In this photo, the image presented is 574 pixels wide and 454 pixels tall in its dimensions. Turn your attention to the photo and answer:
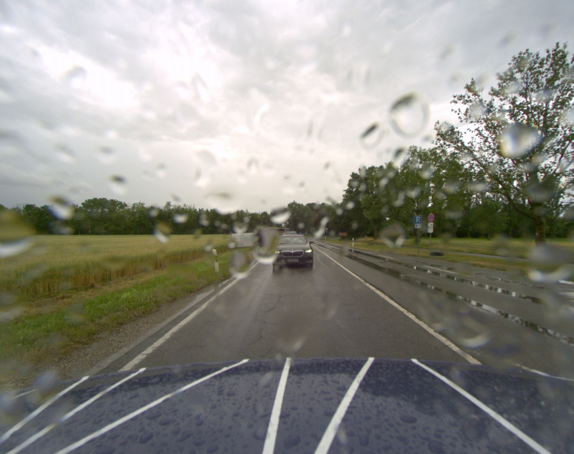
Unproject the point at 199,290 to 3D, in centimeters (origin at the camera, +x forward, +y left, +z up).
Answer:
(697, 250, -182)

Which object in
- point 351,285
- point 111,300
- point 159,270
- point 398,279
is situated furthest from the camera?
point 159,270

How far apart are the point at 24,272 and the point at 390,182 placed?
35.2 metres

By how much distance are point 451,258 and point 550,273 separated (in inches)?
236

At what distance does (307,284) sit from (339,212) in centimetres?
5161

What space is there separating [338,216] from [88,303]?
179ft

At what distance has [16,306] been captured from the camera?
244 inches

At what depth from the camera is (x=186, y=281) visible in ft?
26.2

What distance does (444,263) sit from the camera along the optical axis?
45.9 ft

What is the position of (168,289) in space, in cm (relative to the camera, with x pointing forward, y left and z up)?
(696, 339, -178)

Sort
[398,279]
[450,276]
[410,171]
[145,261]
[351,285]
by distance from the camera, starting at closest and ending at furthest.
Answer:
1. [351,285]
2. [398,279]
3. [450,276]
4. [145,261]
5. [410,171]

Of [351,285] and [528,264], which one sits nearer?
[351,285]

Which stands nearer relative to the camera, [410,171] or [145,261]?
[145,261]

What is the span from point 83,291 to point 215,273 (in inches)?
172

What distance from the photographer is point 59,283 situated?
7702mm

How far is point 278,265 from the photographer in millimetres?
10721

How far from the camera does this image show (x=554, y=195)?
57.2 feet

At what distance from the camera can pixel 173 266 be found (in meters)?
14.2

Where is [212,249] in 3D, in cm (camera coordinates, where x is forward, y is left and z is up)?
(2103, 636, -192)

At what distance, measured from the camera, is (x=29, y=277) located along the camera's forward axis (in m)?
6.91

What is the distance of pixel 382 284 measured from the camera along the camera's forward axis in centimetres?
767

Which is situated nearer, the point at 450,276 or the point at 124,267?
the point at 450,276

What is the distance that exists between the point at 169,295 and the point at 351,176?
143ft
